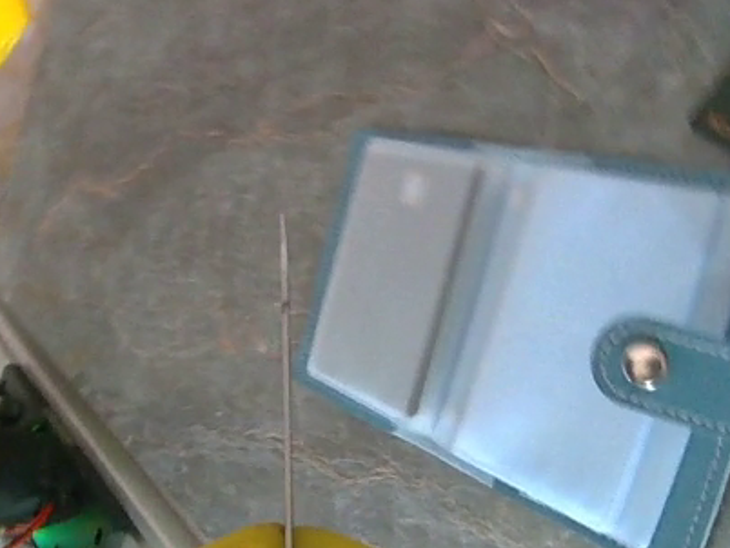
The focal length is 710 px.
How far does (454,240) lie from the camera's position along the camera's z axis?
0.238m

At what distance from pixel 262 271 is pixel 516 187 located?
0.134 m

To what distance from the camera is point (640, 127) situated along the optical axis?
8.30 inches

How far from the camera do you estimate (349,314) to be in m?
0.267

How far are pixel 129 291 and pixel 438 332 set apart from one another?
230mm

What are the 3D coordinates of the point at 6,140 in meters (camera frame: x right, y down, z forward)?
(-0.339, -0.127, 0.643)

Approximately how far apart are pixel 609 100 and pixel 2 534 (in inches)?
17.48

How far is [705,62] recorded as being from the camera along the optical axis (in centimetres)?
20.1

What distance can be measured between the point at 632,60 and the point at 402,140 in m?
0.086

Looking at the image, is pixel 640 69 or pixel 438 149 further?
pixel 438 149

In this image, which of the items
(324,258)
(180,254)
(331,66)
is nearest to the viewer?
(324,258)

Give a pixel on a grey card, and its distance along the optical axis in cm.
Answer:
[387,287], 25.5 cm

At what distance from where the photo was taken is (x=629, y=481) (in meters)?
0.190

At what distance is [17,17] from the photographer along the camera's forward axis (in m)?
0.201

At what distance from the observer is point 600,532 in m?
0.195

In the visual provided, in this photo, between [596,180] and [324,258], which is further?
[324,258]

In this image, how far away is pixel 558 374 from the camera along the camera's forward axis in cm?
20.7

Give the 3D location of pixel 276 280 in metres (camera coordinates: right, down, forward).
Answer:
(-0.039, 0.003, 0.313)
